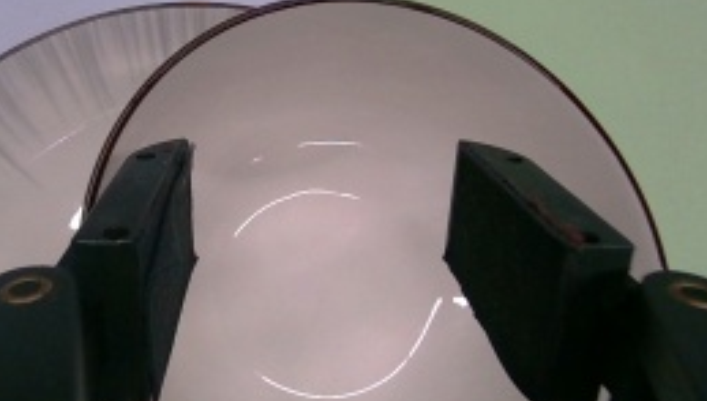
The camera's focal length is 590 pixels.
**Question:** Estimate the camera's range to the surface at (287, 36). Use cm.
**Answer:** 13.7 centimeters

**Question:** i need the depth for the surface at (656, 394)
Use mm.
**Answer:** 68 millimeters

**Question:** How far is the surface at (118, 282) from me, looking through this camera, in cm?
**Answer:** 7.2 centimeters

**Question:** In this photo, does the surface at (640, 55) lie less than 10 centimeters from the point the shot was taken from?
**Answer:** No

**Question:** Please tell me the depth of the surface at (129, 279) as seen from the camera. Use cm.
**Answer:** 7.2 centimeters

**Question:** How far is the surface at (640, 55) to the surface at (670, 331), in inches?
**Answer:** 8.0 inches

